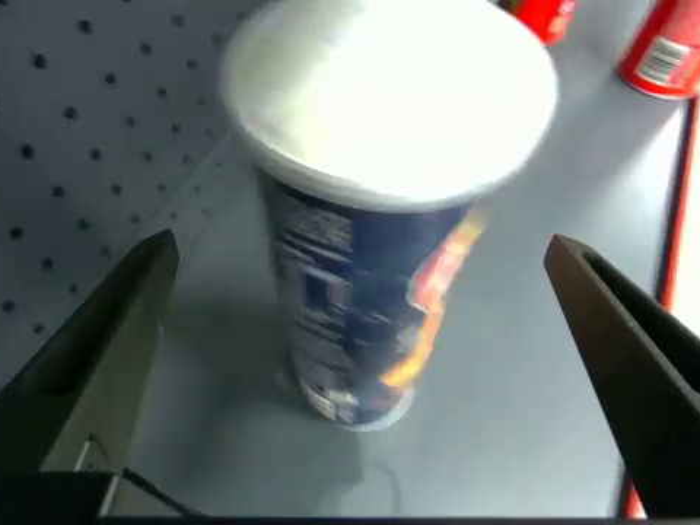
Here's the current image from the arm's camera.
**Could you estimate how far the spot at pixel [393, 223] is from the camera in inches?**
4.1 inches.

**How far is the spot at pixel [432, 210] from me, looking through this camera in inches?**
4.0 inches.

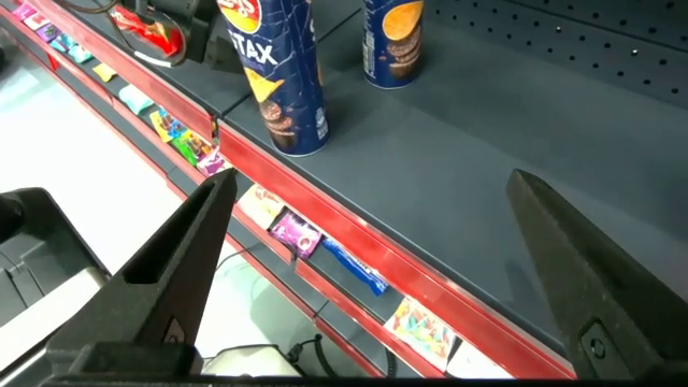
**Could you estimate how far the spot at pixel [491, 264] is from the camera in inches?**
11.2 inches.

**How far is the spot at pixel [499, 95] from me, looking through this camera in inches?**
15.1 inches.

